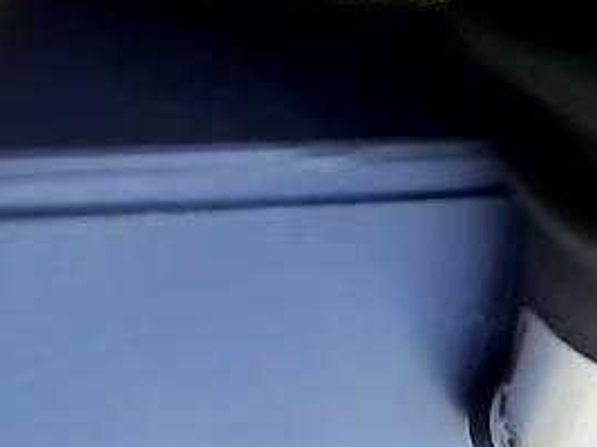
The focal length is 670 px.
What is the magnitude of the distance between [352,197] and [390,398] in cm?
3.1

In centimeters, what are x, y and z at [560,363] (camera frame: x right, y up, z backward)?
(3.1, -1.6, -7.5)

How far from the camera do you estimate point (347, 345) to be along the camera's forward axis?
0.081m

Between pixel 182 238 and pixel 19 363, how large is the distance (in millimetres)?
22

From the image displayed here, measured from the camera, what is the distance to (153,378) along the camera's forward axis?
0.077 m

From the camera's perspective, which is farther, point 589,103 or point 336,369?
point 336,369

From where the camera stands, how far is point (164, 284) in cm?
7.1

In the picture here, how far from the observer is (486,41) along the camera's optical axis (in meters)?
0.065

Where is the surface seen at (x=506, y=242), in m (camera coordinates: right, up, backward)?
(0.025, -0.002, -0.078)

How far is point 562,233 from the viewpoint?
0.223 ft

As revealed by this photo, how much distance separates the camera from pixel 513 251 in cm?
7.9

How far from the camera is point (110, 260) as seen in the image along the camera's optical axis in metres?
0.069

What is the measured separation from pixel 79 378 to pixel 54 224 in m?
0.019

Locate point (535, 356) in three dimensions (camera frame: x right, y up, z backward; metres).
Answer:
(0.029, -0.016, -0.079)

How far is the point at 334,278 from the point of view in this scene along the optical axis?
75 mm

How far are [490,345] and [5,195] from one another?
0.193 feet

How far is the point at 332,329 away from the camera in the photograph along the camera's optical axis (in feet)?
0.259

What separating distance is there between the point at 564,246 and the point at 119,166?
1.77 inches
